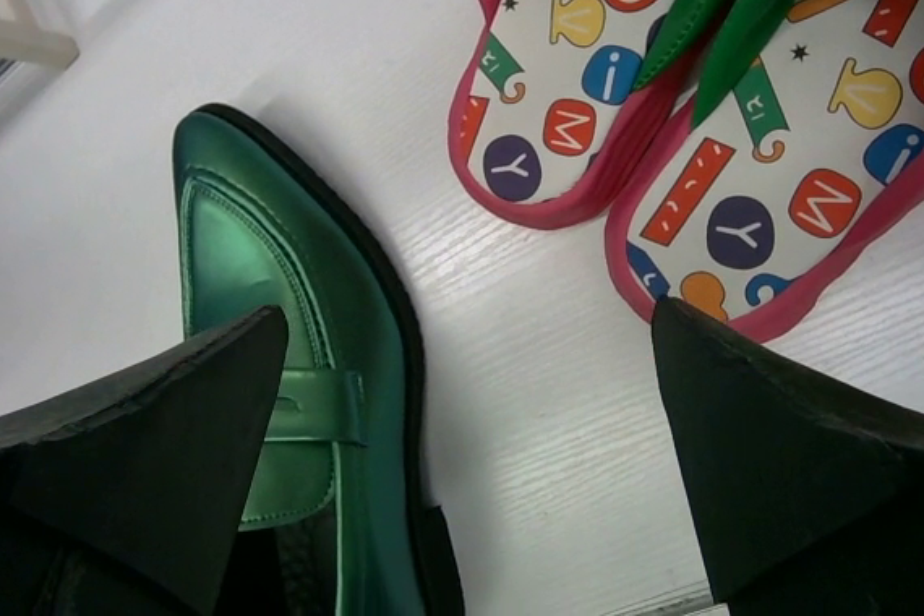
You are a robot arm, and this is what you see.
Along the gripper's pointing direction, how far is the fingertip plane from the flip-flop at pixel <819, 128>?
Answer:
Approx. 3.5 in
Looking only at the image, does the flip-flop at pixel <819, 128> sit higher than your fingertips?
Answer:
Yes
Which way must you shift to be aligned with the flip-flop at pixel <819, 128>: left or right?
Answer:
Right
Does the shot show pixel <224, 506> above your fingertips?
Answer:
No
